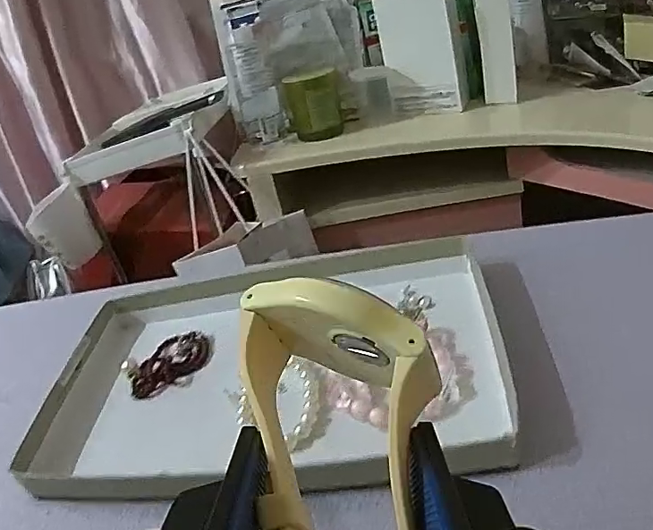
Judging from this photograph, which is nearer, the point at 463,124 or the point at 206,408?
the point at 206,408

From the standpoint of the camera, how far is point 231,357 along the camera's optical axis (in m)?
0.378

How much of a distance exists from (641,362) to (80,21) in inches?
45.19

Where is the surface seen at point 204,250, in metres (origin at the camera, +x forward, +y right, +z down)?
(0.770, -0.172, -0.021)

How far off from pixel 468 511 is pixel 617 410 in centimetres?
22.1

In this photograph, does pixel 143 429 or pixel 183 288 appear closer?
pixel 143 429

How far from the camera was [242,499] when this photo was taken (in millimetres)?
92

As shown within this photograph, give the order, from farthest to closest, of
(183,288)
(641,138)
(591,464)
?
(641,138), (183,288), (591,464)

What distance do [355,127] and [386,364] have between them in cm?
71.2

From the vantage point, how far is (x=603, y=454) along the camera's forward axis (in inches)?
9.31

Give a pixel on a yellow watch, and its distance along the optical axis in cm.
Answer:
(340, 349), 12.9 cm

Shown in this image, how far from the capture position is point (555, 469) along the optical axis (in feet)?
0.783

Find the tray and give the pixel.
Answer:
(54, 465)

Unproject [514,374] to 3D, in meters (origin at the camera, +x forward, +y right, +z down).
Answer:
(0.302, 0.109, 0.063)

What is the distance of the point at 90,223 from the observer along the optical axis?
2.511 ft

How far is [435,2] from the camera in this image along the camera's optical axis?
2.298 ft

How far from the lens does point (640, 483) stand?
215 millimetres

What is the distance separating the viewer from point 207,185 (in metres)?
0.750

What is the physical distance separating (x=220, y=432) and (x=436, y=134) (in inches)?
20.89
